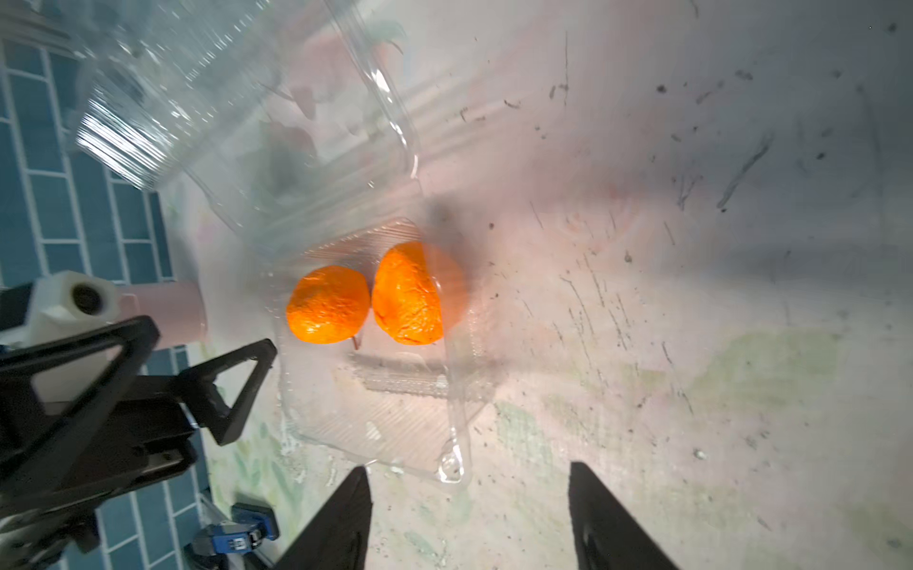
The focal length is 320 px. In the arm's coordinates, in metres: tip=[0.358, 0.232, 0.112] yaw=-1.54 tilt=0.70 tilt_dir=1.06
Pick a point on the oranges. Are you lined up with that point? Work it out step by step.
Oranges: pixel (328, 304)
Spot straight below the gripper: (567, 374)
Error right in the image ≈ -0.147 m
Error up in the image ≈ 0.028 m
Image right, in the arm's axes = (cos(yaw), sin(yaw)) = (cos(-1.54), sin(-1.54)) = (0.031, -1.000)
Image up, in the arm's axes = (-sin(yaw), cos(yaw)) = (1.000, 0.031)
Move = error right × image right + error up × image up = -0.147 × (0.031, -1.000) + 0.028 × (1.000, 0.031) = (0.023, 0.148) m
Target = tip + move = (0.358, 0.232) + (0.023, 0.148) = (0.381, 0.380) m
Distance to move = √(0.023² + 0.148²) = 0.150 m
Lined up (within 0.02 m)? 0.150 ≥ 0.02, so no
